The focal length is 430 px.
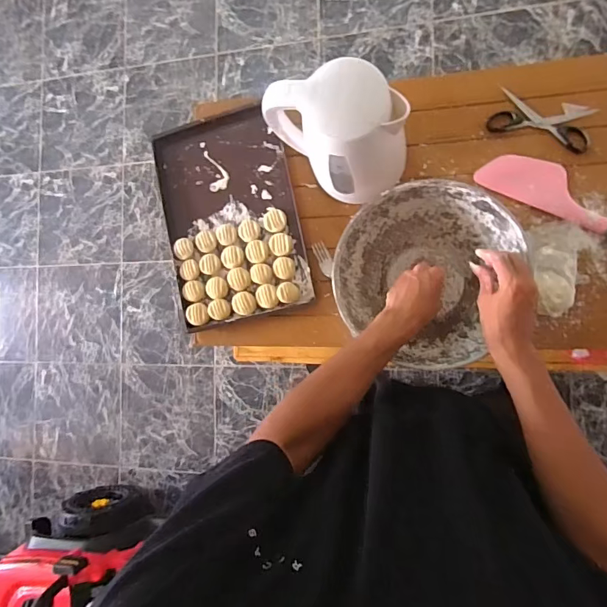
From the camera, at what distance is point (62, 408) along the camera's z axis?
1.695 metres

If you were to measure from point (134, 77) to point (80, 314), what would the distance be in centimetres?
95.7

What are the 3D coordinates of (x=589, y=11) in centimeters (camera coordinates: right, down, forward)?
(89.1, -91.0, 133.4)

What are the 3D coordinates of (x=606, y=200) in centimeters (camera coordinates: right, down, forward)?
(45.0, -15.3, 63.6)

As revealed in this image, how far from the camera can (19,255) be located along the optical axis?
5.724ft

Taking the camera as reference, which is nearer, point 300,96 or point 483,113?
point 300,96

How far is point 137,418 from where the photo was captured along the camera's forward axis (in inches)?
63.96

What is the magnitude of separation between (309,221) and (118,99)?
137.2cm

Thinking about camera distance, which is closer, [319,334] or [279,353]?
[319,334]

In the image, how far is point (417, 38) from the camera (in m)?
1.449

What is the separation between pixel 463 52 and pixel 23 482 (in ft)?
7.452

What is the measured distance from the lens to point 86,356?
166.3 cm

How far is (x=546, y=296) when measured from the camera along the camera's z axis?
2.036 feet

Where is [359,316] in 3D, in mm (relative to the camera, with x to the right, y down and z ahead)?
(87, 20, 661)

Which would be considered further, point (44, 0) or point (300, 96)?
point (44, 0)

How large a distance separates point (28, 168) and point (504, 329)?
202.8cm

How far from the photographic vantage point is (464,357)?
0.603 m

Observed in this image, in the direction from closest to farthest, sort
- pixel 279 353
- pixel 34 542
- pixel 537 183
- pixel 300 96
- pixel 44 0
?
pixel 300 96, pixel 537 183, pixel 279 353, pixel 34 542, pixel 44 0

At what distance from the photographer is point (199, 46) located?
162.3 centimetres

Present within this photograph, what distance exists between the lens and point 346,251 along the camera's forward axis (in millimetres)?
651

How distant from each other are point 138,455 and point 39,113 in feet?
4.742

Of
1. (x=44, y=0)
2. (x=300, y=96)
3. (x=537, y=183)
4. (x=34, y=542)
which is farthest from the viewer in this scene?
(x=44, y=0)

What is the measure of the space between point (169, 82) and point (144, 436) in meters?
1.364
